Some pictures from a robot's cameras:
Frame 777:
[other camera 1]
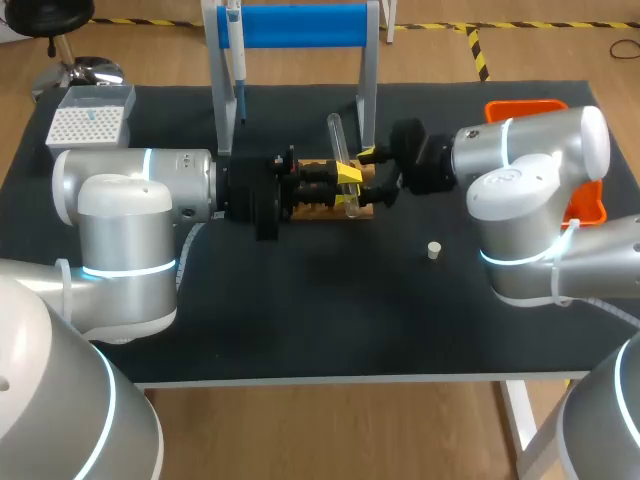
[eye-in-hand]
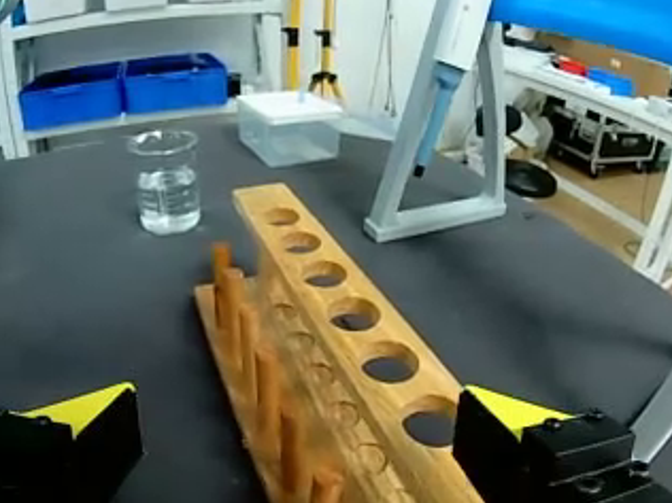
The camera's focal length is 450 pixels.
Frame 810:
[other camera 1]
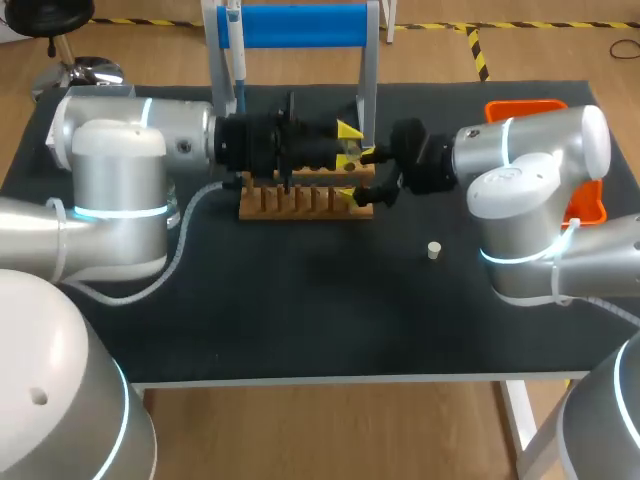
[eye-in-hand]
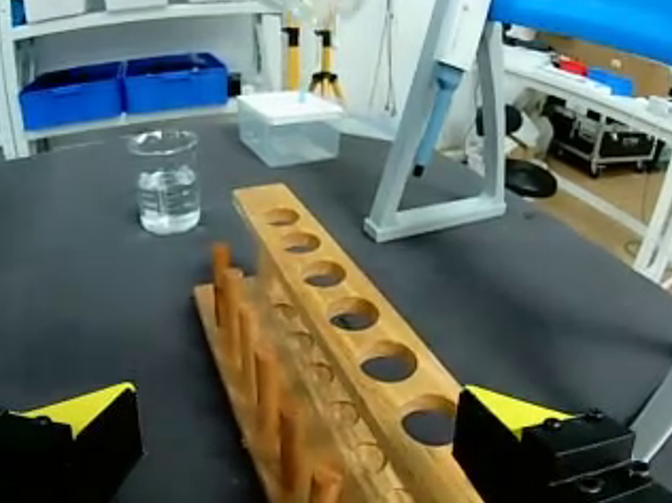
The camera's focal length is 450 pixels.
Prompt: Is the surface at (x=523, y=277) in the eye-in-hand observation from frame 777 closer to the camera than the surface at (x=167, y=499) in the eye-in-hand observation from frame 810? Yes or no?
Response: no

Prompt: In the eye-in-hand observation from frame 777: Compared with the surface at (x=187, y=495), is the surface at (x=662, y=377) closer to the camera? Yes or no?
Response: no

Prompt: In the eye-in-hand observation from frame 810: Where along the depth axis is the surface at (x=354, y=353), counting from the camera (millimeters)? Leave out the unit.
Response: 165

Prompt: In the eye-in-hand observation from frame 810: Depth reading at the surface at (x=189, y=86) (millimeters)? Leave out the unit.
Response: 1578

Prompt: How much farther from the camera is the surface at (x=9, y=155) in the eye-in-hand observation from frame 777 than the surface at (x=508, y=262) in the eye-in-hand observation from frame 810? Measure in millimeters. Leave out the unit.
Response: 1044

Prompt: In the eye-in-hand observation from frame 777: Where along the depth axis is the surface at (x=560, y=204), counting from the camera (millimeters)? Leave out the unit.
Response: 2452

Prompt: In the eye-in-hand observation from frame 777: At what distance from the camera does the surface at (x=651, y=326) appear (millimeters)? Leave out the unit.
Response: 308

